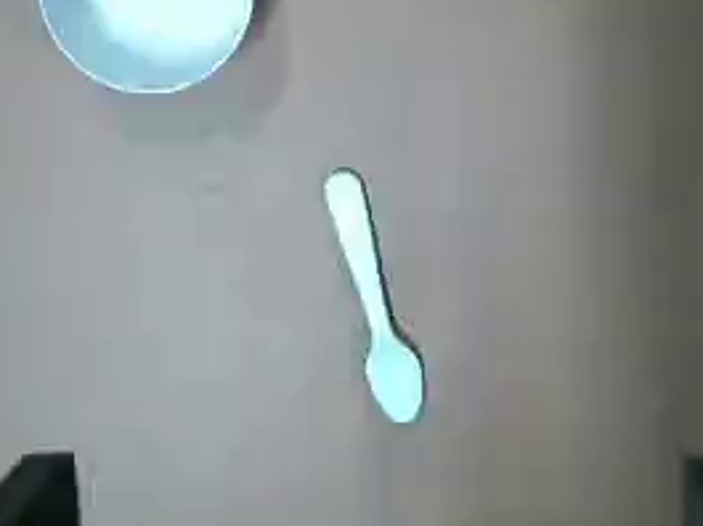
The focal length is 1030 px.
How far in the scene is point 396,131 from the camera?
2.014 feet

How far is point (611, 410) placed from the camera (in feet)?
2.131

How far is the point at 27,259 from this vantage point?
0.653m

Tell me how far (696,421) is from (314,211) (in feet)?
0.897

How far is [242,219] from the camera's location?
635 millimetres

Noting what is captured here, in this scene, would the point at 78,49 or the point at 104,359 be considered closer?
the point at 78,49

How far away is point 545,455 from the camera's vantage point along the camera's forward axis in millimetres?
660

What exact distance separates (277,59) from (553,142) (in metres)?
0.172

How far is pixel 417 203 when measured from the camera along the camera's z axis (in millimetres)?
624

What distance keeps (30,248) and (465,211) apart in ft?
0.876

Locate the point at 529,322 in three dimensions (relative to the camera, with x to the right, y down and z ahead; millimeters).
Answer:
(110, 36, 639)

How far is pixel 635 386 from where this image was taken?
0.644 metres

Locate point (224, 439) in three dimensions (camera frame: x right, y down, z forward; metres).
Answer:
(-0.079, 0.109, 0.674)

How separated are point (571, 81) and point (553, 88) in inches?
0.47

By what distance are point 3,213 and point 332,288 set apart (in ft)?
0.673

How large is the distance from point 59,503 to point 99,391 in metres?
0.544

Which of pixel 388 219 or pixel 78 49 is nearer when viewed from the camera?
pixel 78 49

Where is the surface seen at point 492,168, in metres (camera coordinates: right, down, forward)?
(0.085, -0.057, 0.615)

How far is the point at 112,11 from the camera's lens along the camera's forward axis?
60.2cm

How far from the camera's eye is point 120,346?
663 mm

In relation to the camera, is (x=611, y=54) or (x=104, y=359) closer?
(x=611, y=54)
